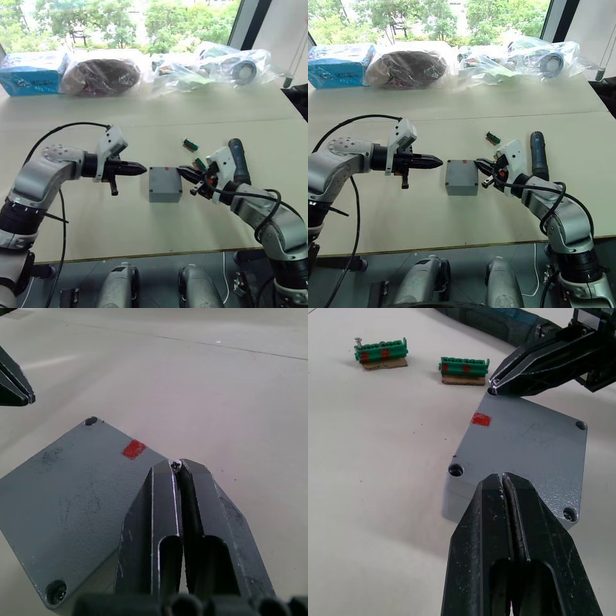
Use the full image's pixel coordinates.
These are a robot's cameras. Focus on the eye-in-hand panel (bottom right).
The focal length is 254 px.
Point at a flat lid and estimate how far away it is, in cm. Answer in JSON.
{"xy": [529, 456], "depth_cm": 14.5}
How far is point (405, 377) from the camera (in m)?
0.244
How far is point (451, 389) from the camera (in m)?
0.248
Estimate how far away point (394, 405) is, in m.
0.223
